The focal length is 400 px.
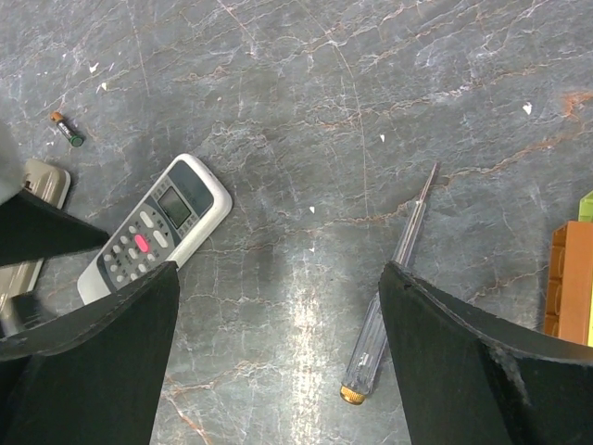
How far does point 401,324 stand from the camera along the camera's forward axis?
122 millimetres

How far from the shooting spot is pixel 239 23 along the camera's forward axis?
0.28 meters

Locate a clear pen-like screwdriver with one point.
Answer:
[370,346]

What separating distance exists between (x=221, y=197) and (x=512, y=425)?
0.702 feet

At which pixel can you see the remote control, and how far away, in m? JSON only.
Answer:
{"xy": [157, 227], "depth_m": 0.270}

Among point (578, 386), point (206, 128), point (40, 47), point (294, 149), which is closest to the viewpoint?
point (578, 386)

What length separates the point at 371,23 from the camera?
0.800ft

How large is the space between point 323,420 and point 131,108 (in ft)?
0.87

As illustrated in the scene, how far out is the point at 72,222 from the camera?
0.865 ft

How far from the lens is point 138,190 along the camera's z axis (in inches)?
11.71

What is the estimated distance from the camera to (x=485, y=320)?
9.2cm

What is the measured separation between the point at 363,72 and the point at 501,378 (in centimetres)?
20.9

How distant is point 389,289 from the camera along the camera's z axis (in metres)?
0.14

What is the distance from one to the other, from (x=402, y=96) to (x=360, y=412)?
0.17 meters

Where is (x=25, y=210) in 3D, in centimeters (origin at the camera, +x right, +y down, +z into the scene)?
(-16.3, -0.7, 23.4)

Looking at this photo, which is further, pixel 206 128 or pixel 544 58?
pixel 206 128

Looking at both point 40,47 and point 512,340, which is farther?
point 40,47

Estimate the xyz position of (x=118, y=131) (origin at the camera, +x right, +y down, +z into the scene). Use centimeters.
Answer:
(-14.3, -7.3, 31.6)

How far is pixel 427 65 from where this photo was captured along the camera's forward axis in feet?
0.74
